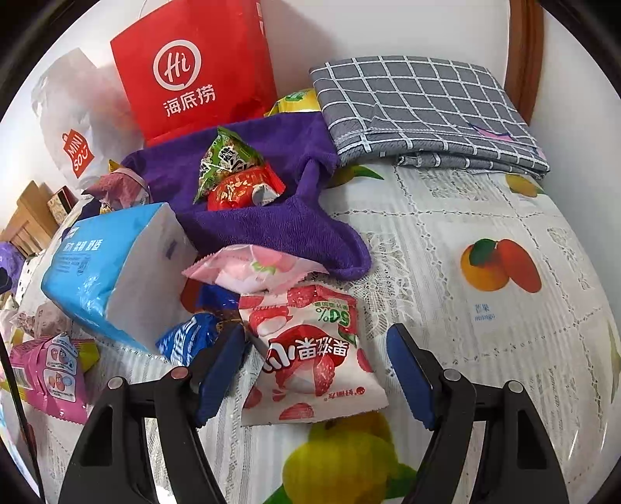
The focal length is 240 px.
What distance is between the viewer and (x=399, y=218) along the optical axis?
0.178 m

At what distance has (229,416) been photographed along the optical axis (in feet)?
0.335

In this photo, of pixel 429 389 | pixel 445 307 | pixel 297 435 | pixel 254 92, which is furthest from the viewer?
pixel 254 92

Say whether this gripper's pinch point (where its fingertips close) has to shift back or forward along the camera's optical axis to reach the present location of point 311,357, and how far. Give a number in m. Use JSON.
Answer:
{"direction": "back", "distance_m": 0.026}

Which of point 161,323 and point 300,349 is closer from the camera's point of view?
point 300,349

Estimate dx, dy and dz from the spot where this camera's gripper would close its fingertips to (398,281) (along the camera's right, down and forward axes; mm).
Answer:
(51, -25, 15)

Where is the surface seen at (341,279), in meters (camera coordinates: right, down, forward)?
(0.016, 0.010, 0.146)

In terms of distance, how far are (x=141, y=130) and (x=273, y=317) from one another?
1.364ft

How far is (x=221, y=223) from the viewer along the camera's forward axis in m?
0.150

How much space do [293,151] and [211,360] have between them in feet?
0.776

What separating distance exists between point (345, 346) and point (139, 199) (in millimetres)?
249

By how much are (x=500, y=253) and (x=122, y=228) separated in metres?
0.273

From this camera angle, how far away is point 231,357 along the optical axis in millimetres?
94

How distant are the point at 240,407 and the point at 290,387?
36mm

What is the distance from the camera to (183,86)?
233 millimetres

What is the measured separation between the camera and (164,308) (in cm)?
13.5

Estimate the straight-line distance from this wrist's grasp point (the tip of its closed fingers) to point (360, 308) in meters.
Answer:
0.028

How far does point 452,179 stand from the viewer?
0.211 meters

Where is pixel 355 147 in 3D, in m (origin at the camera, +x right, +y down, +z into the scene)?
(0.038, -0.111, 0.206)

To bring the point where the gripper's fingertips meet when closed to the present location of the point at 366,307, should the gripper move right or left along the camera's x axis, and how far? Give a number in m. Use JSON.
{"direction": "right", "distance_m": 0.028}

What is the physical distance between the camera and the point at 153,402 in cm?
5.8

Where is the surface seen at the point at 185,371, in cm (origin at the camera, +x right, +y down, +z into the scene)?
(-4.6, 3.8, 6.9)

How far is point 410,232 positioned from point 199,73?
1.105 ft

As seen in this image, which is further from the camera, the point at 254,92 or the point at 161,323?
the point at 254,92

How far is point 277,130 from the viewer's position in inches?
10.75

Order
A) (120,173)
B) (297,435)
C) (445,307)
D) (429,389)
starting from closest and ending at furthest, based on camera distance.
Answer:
(429,389), (297,435), (445,307), (120,173)

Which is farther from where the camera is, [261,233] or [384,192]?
[384,192]
